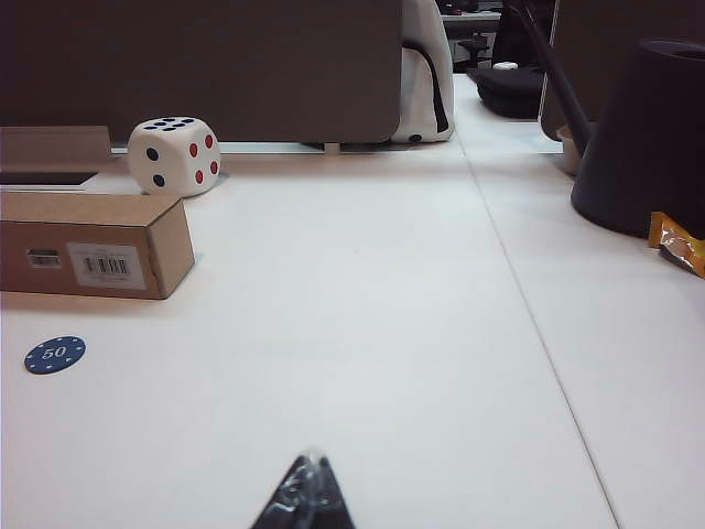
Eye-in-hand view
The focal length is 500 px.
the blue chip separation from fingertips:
0.335 m.
